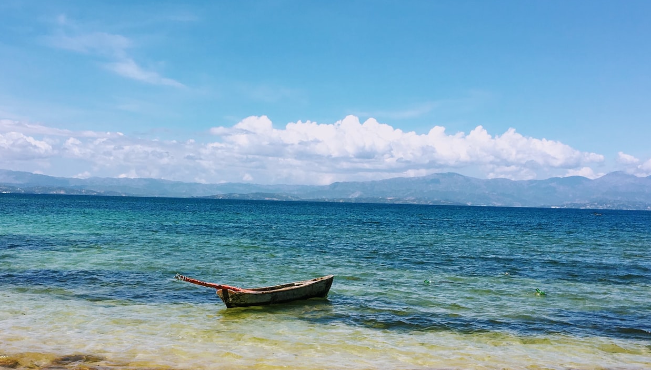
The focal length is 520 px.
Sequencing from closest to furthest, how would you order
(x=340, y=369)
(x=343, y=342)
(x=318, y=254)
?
(x=340, y=369)
(x=343, y=342)
(x=318, y=254)

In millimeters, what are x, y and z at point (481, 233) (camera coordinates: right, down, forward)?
(23377, 7259, 79957)

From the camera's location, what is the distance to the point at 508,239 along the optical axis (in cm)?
6790

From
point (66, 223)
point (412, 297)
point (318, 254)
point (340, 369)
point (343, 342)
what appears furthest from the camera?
point (66, 223)

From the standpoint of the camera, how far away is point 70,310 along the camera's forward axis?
21.3 metres

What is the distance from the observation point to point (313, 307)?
2434 centimetres

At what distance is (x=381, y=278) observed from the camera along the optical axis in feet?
109

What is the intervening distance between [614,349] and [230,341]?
43.3ft

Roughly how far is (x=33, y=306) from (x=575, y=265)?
125ft

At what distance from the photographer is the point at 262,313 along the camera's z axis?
22726 millimetres

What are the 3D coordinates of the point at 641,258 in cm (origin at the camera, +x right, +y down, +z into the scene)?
(2840, 661, 4856)

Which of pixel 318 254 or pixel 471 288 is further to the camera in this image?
pixel 318 254

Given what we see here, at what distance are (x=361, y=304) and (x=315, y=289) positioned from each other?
231 centimetres

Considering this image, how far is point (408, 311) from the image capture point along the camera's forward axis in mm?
23538

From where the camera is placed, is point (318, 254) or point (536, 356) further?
point (318, 254)

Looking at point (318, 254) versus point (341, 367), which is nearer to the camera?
point (341, 367)

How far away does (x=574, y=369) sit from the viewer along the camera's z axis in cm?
1606

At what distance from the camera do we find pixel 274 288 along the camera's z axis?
24.2 metres

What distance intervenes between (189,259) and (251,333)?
21.9 m

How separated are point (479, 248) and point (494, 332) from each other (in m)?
35.4

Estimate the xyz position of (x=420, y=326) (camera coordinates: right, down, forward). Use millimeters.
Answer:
(3668, 5504, 20906)

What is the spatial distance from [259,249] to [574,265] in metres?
26.8

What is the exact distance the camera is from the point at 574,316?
23.8m
